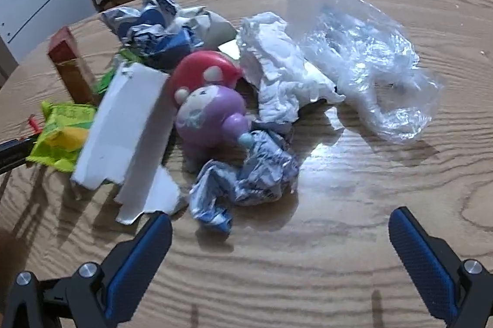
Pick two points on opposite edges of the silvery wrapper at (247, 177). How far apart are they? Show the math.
True size ≈ 6.8 cm
Edges: (191, 213), (290, 151)
Size in pixels = sqrt((290 - 191)^2 + (213 - 151)^2) = 117 px
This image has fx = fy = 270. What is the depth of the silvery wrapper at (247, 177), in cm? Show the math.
Depth = focal length * true size / size in pixels = 270 * 6.8 / 117 = 15.7 cm
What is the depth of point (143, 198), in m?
0.169
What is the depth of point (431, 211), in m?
0.152
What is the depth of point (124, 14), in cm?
26.1
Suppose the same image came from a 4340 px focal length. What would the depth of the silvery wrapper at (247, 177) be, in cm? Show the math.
Depth = focal length * true size / size in pixels = 4340 * 6.8 / 117 = 252.2 cm
